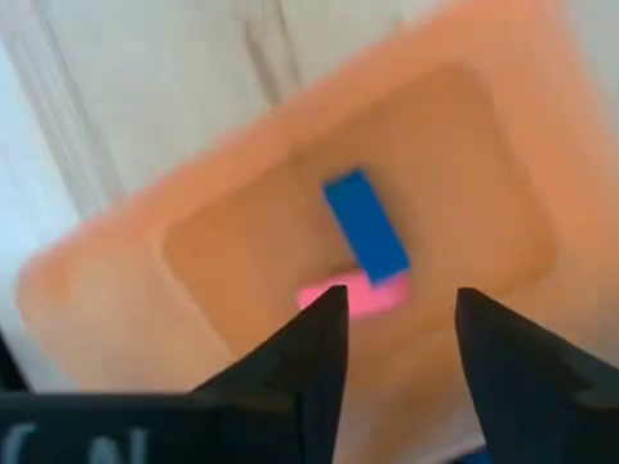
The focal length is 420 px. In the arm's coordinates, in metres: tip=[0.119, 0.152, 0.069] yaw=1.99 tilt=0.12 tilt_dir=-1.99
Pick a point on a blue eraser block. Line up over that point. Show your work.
Blue eraser block: pixel (368, 231)
Going straight down, the gripper lands at: (409, 224)
Offset right in the image ~ -0.018 m
Offset up in the image ~ -0.002 m
Image right, in the arm's axes = (cos(yaw), sin(yaw)) = (cos(1.99), sin(1.99)) = (-0.407, 0.913)
Image up, in the arm's axes = (-sin(yaw), cos(yaw)) = (-0.913, -0.407)
Move = offset right * image right + offset up * image up = -0.018 * (-0.407, 0.913) + (-0.002) * (-0.913, -0.407) = (0.009, -0.016) m
Goal = tip + move = (0.119, 0.152) + (0.009, -0.016) = (0.128, 0.136) m
Length of the move = sqrt(0.009**2 + (-0.016)**2) = 0.018 m
Already lined up (within 0.02 m)? 0.018 < 0.02, so yes
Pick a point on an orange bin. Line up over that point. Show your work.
Orange bin: pixel (457, 111)
Going straight down, the gripper lands at: (409, 224)
Offset right in the image ~ 0.018 m
Offset up in the image ~ 0.049 m
Image right, in the arm's axes = (cos(yaw), sin(yaw)) = (cos(1.99), sin(1.99)) = (-0.407, 0.913)
Image up, in the arm's axes = (-sin(yaw), cos(yaw)) = (-0.913, -0.407)
Move = offset right * image right + offset up * image up = 0.018 * (-0.407, 0.913) + 0.049 * (-0.913, -0.407) = (-0.052, -0.004) m
Goal = tip + move = (0.119, 0.152) + (-0.052, -0.004) = (0.067, 0.148) m
Length of the move = sqrt((-0.052)**2 + (-0.004)**2) = 0.052 m
Already lined up (within 0.02 m)? 0.052 >= 0.02, so no
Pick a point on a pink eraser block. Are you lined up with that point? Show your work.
Pink eraser block: pixel (372, 298)
Going straight down, the gripper lands at: (409, 224)
Offset right in the image ~ -0.016 m
Offset up in the image ~ -0.037 m
Image right, in the arm's axes = (cos(yaw), sin(yaw)) = (cos(1.99), sin(1.99)) = (-0.407, 0.913)
Image up, in the arm's axes = (-sin(yaw), cos(yaw)) = (-0.913, -0.407)
Move = offset right * image right + offset up * image up = -0.016 * (-0.407, 0.913) + (-0.037) * (-0.913, -0.407) = (0.040, 0.000) m
Goal = tip + move = (0.119, 0.152) + (0.040, 0.000) = (0.159, 0.152) m
Length of the move = sqrt(0.040**2 + 0.000**2) = 0.040 m
Lined up (within 0.02 m)? 0.040 >= 0.02, so no
